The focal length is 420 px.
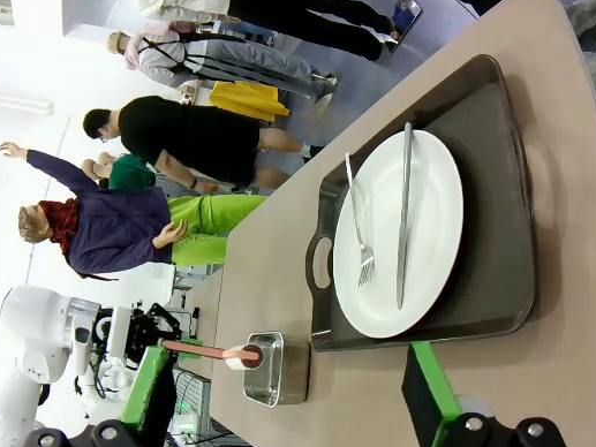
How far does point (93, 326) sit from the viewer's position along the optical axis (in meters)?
0.568

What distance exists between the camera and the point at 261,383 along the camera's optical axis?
78.3 cm

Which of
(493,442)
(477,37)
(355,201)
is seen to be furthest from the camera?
(355,201)

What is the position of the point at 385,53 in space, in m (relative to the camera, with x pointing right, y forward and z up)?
(0.491, 2.198, 0.962)

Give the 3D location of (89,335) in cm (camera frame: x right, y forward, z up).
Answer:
(-31.5, 56.0, -16.6)

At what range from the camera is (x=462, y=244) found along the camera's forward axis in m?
0.411

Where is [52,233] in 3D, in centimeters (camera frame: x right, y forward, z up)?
(-126.5, 190.4, -3.7)

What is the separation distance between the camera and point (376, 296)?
51.5 centimetres

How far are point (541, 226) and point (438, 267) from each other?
4.75 inches

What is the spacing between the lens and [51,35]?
149.08 inches

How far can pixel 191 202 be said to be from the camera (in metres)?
2.264

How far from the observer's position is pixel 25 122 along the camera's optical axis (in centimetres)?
443.5

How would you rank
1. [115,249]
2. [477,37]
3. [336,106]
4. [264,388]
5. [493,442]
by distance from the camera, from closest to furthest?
[493,442]
[477,37]
[264,388]
[115,249]
[336,106]

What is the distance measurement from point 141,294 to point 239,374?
4.051 meters

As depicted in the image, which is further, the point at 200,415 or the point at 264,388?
the point at 200,415

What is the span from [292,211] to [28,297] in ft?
1.789

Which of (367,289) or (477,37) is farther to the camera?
(367,289)

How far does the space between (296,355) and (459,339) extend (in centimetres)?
34.4

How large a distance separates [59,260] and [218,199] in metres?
3.105

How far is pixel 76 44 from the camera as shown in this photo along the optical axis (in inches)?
159.02

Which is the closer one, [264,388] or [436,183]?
[436,183]

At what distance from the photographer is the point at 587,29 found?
1.058 metres

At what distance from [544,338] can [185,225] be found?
1.793 metres
